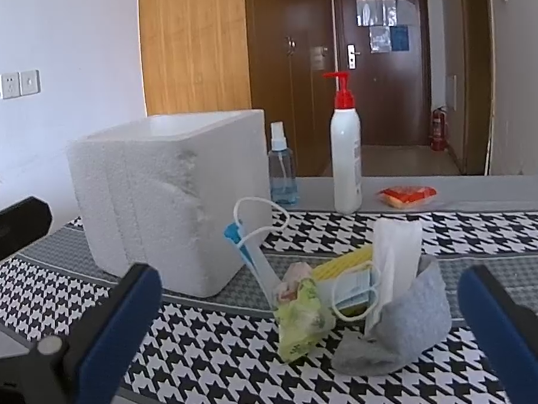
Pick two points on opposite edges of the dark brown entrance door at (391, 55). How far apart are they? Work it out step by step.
Real size ≈ 93.8 cm
Edges: (344, 58), (429, 53)
Size in the image = √((429 − 344)² + (58 − 53)²) = 85 px
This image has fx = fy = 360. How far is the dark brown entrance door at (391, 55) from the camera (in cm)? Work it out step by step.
Distance = focal length × real size ÷ size in the image = 360 × 93.8 ÷ 85 = 397.3 cm
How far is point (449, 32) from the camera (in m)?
3.246
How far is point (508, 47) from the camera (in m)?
1.640
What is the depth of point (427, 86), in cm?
377.1
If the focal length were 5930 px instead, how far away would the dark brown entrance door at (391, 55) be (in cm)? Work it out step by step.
Distance = focal length × real size ÷ size in the image = 5930 × 93.8 ÷ 85 = 6543.9 cm
